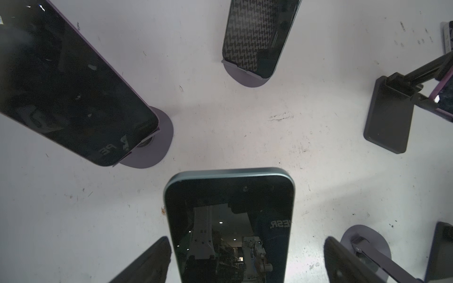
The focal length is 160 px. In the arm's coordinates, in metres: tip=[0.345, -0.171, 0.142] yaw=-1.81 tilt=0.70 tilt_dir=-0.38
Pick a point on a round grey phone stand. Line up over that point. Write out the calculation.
Round grey phone stand: at (150, 151)
Spot straight below the gripper: (229, 211)
Error right in the image ≈ -0.112 m
Error up in the image ≈ 0.078 m
Image right, in the arm's axes = (cos(yaw), sin(yaw)) = (cos(-1.81), sin(-1.81)) = (-0.237, -0.972)
Image up, in the arm's axes = (-sin(yaw), cos(yaw)) = (0.972, -0.237)
Move = error right × image right + error up × image up = -0.112 × (-0.237, -0.972) + 0.078 × (0.972, -0.237) = (0.102, 0.090) m
Goal = tip + move = (0.345, -0.171) + (0.102, 0.090) = (0.447, -0.081) m
Distance to move = √(0.102² + 0.090²) = 0.136 m
Already lined up (within 0.02 m)? 0.136 ≥ 0.02, so no
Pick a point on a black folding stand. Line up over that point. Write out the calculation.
Black folding stand: at (397, 94)
Spot straight below the gripper: (229, 211)
Error right in the image ≈ 0.290 m
Error up in the image ≈ 0.179 m
Image right, in the arm's axes = (cos(yaw), sin(yaw)) = (cos(-1.81), sin(-1.81)) = (-0.237, -0.972)
Image up, in the arm's axes = (-sin(yaw), cos(yaw)) = (0.972, -0.237)
Move = error right × image right + error up × image up = 0.290 × (-0.237, -0.972) + 0.179 × (0.972, -0.237) = (0.105, -0.324) m
Goal = tip + move = (0.345, -0.171) + (0.105, -0.324) = (0.450, -0.495) m
Distance to move = √(0.105² + (-0.324)²) = 0.341 m
Already lined up (within 0.02 m)? 0.341 ≥ 0.02, so no
